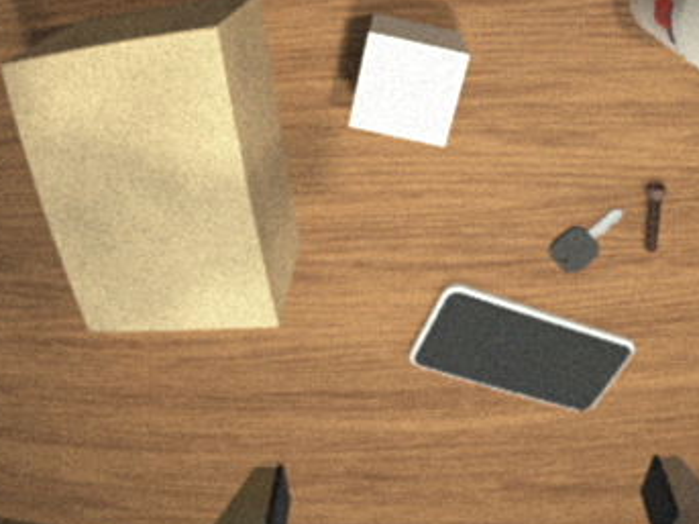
| the key at (579, 243) z-depth | 38 centimetres |
| point (257, 23) to the box at (162, 166) dist | 9 centimetres |
| depth to the box at (162, 166) | 29 centimetres |
| the key at (579, 243) distance from point (506, 474) | 22 centimetres |
